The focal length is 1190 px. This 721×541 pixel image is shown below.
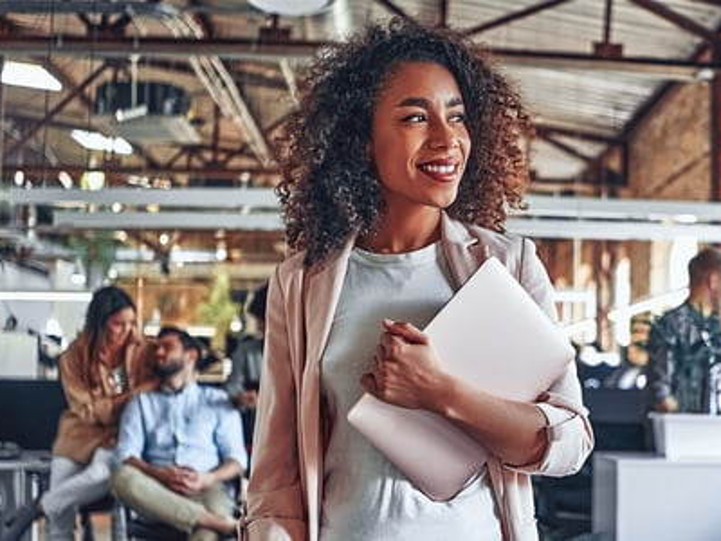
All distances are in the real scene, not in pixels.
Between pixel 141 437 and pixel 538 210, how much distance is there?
3.81 meters

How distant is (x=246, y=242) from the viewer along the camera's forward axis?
2191 centimetres

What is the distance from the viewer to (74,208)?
8.14m

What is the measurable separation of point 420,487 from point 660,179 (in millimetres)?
12928

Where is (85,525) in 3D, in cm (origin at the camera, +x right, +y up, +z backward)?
(-125, -116, -543)

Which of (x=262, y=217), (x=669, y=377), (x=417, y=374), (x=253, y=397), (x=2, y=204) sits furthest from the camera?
(x=2, y=204)

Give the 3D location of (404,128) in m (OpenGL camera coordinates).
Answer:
(0.04, 0.14, -1.17)

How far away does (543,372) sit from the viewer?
1.11 m

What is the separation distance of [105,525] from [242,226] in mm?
2227

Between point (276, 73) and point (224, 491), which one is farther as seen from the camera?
point (276, 73)

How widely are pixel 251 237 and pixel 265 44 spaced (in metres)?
12.5

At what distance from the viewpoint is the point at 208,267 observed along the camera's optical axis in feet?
72.7

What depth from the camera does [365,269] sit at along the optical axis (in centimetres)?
119

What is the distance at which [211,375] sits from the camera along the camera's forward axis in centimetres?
1450

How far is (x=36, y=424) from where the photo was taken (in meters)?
5.64

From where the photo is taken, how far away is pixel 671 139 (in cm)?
1274

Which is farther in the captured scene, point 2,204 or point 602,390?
point 2,204

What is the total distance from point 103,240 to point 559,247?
328 inches

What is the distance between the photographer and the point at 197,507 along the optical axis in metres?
4.52

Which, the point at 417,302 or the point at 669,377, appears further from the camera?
the point at 669,377

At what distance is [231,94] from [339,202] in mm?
11197

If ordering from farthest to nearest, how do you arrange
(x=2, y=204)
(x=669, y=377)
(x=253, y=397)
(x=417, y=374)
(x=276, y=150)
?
(x=2, y=204) > (x=253, y=397) > (x=669, y=377) > (x=276, y=150) > (x=417, y=374)

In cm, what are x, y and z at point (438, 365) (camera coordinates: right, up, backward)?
(7, -8, -105)
